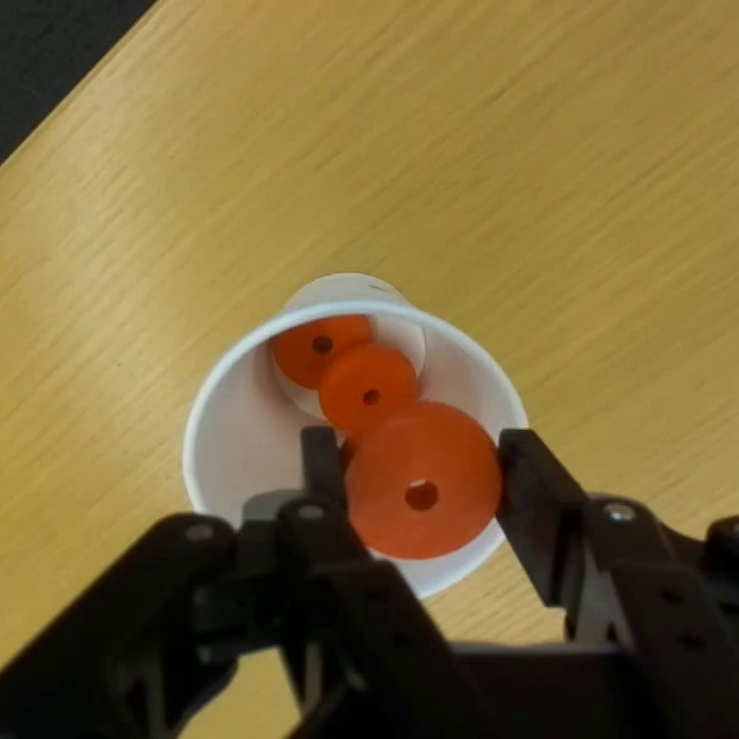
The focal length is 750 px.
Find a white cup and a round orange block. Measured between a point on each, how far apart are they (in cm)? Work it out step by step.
White cup: at (251, 412), depth ≈ 24.9 cm
Round orange block: at (425, 480), depth ≈ 15.6 cm
Gap across the image ≈ 4.1 cm
Depth gap = 24.9 - 15.6 = 9.3 cm
Distance = √(gap across the image² + depth gap²) = √(4.1² + 9.3²) = 10.2 cm
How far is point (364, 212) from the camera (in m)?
0.280
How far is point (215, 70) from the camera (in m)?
0.267
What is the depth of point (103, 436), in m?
0.319
